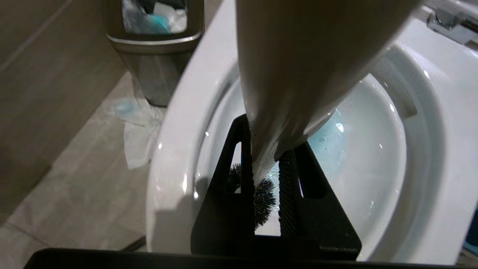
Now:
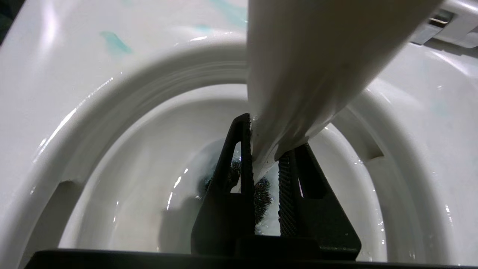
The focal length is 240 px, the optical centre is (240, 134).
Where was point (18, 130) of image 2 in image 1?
[230, 39]
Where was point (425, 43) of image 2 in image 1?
[465, 44]
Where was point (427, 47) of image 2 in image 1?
[467, 47]
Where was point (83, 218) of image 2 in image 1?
[227, 103]
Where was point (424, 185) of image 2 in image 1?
[439, 127]
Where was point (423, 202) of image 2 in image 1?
[436, 138]
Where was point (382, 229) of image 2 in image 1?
[404, 163]
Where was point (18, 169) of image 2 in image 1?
[229, 56]
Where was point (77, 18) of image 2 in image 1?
out of view
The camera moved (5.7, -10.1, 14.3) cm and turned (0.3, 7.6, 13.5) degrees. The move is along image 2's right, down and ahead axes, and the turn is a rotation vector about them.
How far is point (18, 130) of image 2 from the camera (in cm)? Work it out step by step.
In image 1: (230, 39)
Lens distortion: small
With the camera's turn undone = (230, 39) rotated by (-0.3, -7.6, -13.5) degrees = (176, 47)
Disparity in x = 176 - 18 = 158 px
Pixels from centre = 176 - 240 = -64 px
Depth = (focal length × move right - pixels from centre × move ahead) / disparity = (240 × 5.7 - (-64) × 14.3) / 158 = (1368 - (-915.2)) / 158 = 2283.2 / 158 = 14.5 cm
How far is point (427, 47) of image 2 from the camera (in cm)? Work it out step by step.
In image 1: (467, 47)
Lens distortion: small
With the camera's turn undone = (467, 47) rotated by (-0.3, -7.6, -13.5) degrees = (390, 15)
Disparity in x = 390 - 427 = -37 px
Pixels from centre = 390 - 240 = 150 px
Depth = (focal length × move right - pixels from centre × move ahead) / disparity = (240 × 5.7 - 150 × 14.3) / (-37) = (1368 - 2145) / (-37) = -777 / (-37) = 21.0 cm
